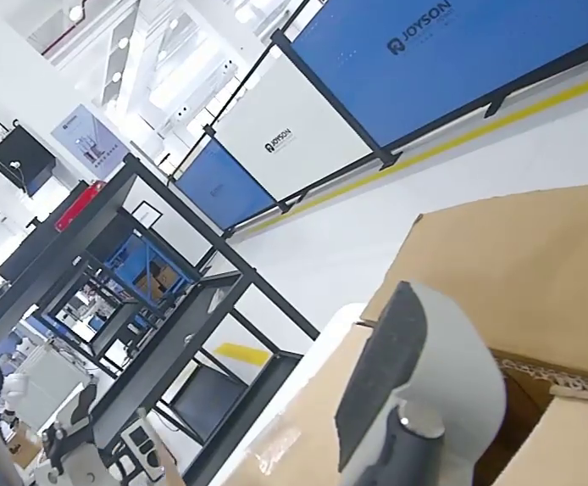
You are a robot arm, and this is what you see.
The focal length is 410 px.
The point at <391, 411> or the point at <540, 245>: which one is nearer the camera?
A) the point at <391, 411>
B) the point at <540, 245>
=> A)
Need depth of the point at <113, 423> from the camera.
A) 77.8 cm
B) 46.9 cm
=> A)
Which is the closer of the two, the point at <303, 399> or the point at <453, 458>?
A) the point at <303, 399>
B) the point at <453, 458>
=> B)
